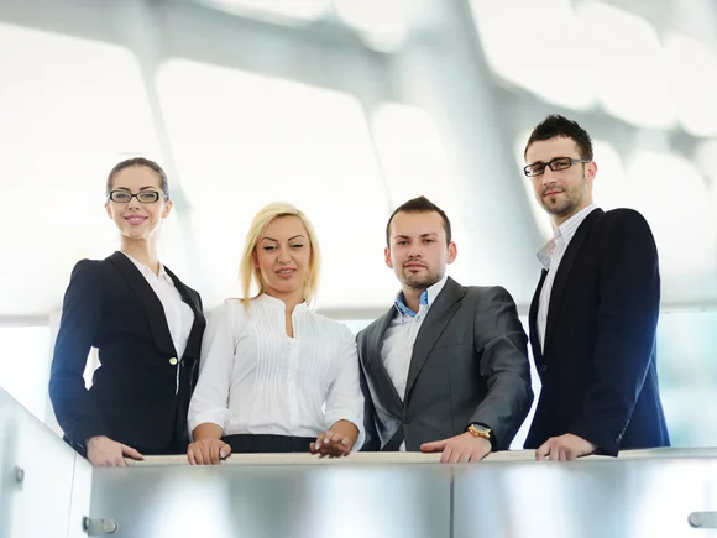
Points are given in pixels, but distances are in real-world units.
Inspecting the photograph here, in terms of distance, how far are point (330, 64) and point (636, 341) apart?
5487 mm

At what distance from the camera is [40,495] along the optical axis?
2965 mm

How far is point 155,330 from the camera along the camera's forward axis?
3649mm

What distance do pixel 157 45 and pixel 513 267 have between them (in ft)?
9.71

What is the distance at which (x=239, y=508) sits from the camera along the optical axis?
3.08 m

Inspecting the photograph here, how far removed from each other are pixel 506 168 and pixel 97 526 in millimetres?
5751

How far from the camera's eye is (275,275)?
374 cm

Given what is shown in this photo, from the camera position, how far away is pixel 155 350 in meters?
3.63

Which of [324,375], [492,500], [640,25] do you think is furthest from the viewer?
[640,25]

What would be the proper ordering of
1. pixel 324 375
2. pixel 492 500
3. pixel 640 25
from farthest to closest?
pixel 640 25 > pixel 324 375 > pixel 492 500

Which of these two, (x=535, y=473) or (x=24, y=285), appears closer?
(x=535, y=473)

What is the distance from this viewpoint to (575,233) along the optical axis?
3.60m

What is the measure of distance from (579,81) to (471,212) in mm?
1168

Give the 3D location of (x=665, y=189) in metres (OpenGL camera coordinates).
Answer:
(2.16, 0.56, -8.60)

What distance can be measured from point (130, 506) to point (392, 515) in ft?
2.21

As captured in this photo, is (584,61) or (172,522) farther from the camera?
(584,61)

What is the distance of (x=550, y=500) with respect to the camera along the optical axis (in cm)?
298

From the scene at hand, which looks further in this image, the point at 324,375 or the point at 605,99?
the point at 605,99

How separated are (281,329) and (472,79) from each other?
16.3 ft

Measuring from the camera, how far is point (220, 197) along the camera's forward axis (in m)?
8.78

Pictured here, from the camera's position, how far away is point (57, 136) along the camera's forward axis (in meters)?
8.54

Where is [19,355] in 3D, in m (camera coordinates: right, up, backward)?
(-2.60, -0.66, -9.37)

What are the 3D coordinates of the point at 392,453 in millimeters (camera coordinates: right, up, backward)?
(86, -464, -3082)
